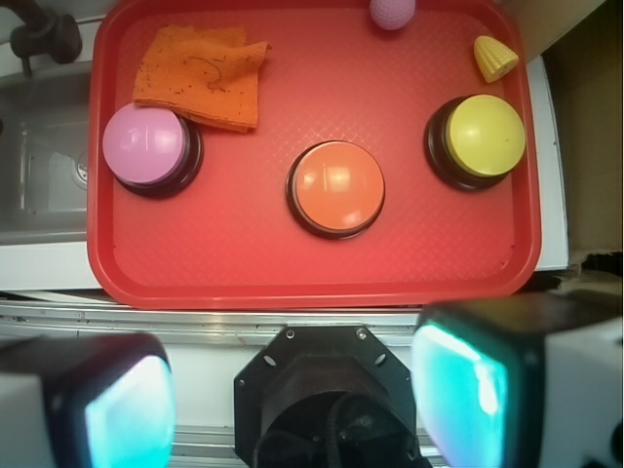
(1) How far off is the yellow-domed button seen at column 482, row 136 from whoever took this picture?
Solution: 266 mm.
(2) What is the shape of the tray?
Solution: The tray is rectangular with rounded corners.
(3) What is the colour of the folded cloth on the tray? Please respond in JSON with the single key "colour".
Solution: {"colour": "orange"}
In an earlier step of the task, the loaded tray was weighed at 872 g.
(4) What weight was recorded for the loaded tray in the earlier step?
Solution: The recorded weight of the loaded tray was 872 g.
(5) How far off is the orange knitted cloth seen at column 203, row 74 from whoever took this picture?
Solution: 272 mm.
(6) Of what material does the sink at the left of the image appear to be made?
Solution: The sink appears to be made of metal.
